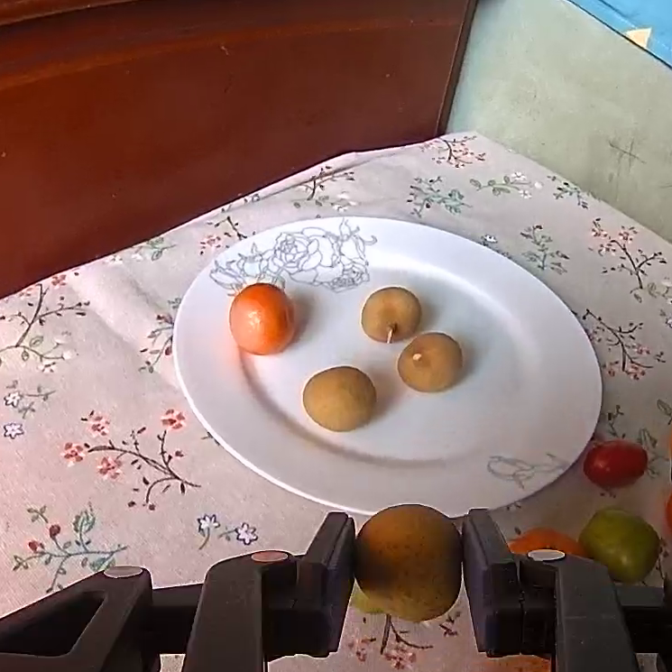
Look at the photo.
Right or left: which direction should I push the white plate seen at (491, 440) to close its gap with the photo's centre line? left
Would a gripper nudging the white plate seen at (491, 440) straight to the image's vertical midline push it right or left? left
